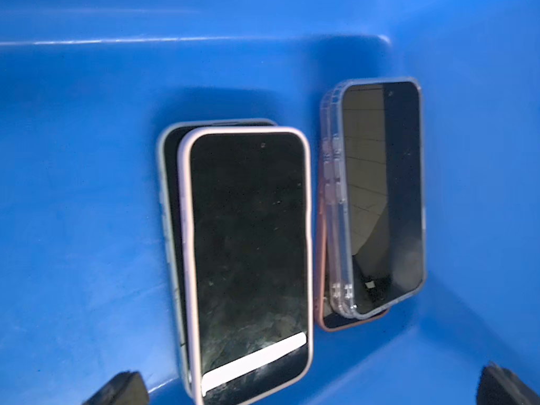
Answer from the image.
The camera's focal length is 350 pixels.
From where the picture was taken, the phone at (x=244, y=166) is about 0.18 m away.
